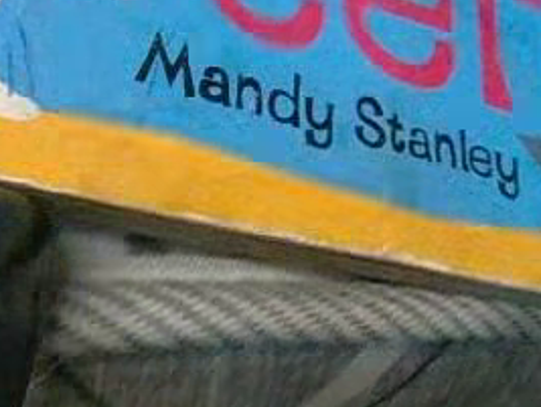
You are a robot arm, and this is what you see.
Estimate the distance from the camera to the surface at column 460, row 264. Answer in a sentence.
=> The camera depth at the surface at column 460, row 264 is 124 mm.
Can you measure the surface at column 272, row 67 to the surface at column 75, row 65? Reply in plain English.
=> Straight-line distance, the surface at column 272, row 67 to the surface at column 75, row 65: 28 mm.
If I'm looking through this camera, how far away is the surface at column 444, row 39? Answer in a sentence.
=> The photo places the surface at column 444, row 39 at a depth of 135 mm.
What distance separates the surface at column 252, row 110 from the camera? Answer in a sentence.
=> The depth of the surface at column 252, row 110 is 113 mm.
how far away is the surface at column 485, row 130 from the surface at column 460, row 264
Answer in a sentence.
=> In the real scene, the surface at column 460, row 264 and the surface at column 485, row 130 are separated by 24 mm, point to point.
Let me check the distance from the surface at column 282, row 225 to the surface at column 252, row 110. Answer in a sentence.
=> A string stretched from the surface at column 282, row 225 to the surface at column 252, row 110 would measure 16 mm.
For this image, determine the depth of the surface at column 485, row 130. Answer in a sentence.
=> As far as I can tell, the surface at column 485, row 130 is 134 mm from the camera.
